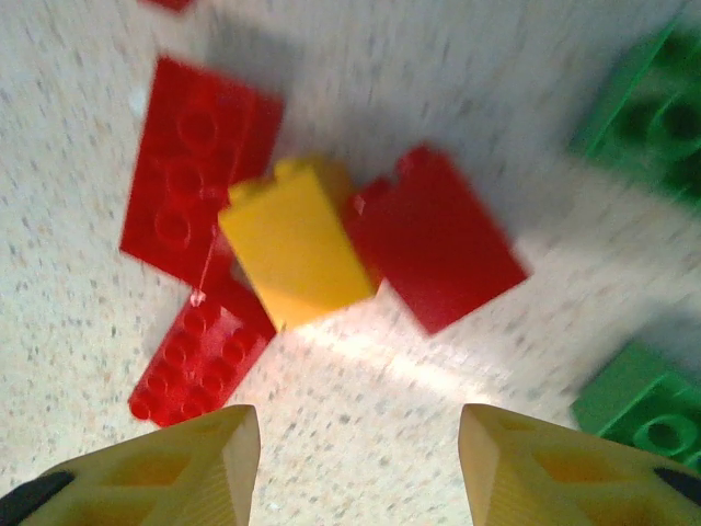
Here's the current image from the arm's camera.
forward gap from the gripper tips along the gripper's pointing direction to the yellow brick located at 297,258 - 3.8 cm
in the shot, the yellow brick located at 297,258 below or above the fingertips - Above
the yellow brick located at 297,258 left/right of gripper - Left
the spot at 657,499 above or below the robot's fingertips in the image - Below
